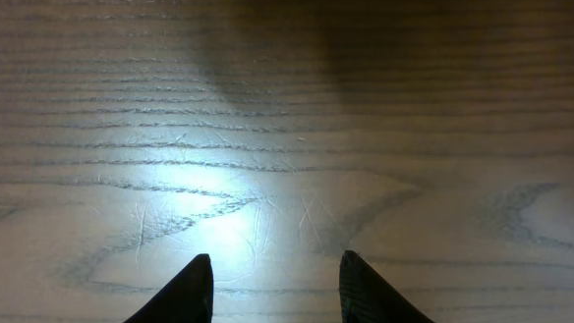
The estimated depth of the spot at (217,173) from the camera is 15 centimetres.
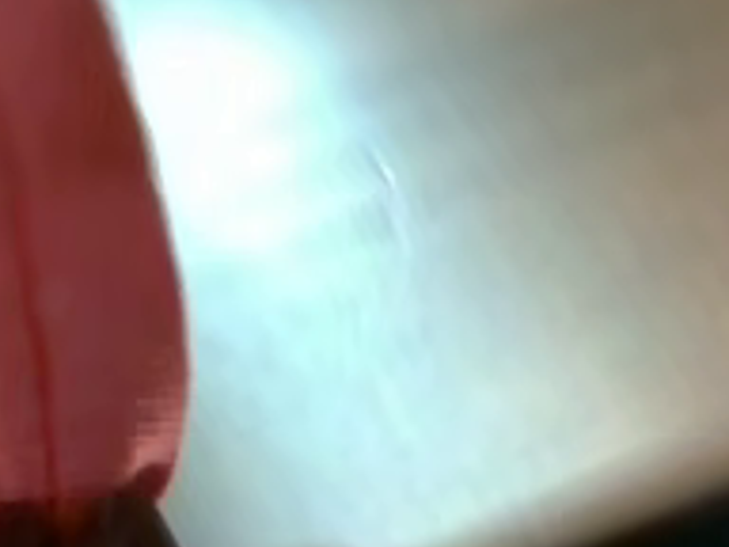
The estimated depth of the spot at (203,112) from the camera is 21 centimetres.
